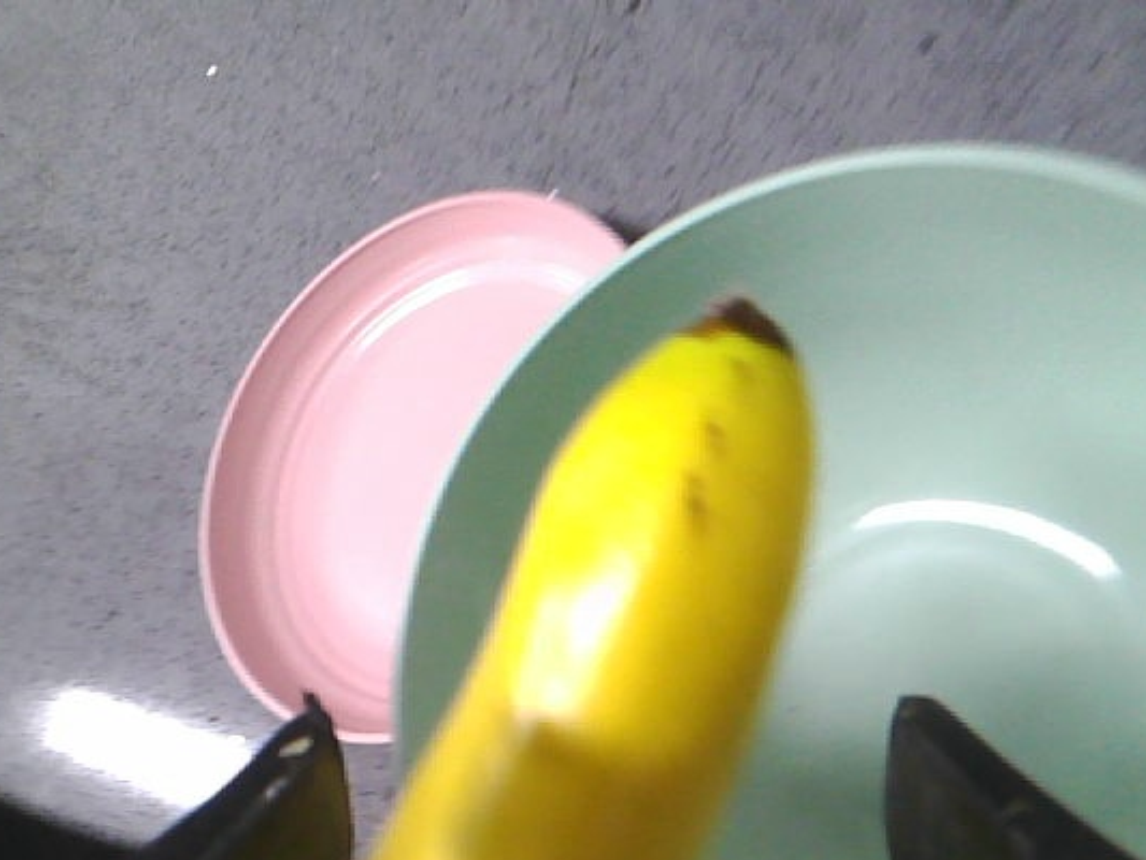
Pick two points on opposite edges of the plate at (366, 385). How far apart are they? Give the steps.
Actual size ~ 19.5 cm
Edge pixels: (252, 691), (488, 192)
Apparent size = sqrt((488 - 252)**2 + (691 - 192)**2) = 552 px
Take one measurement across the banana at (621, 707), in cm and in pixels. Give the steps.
Actual size ~ 3.7 cm
Edge pixels: (483, 643), (736, 761)
Apparent size = sqrt((736 - 483)**2 + (761 - 643)**2) = 279 px
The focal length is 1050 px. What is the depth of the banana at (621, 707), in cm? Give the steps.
Depth = focal length * actual size / apparent size = 1050 * 3.7 / 279 = 13.9 cm
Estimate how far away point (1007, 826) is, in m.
0.086
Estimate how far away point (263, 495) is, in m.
0.412
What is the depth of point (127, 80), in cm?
64.0
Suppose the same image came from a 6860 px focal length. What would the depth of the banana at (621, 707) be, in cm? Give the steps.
Depth = focal length * actual size / apparent size = 6860 * 3.7 / 279 = 91.0 cm
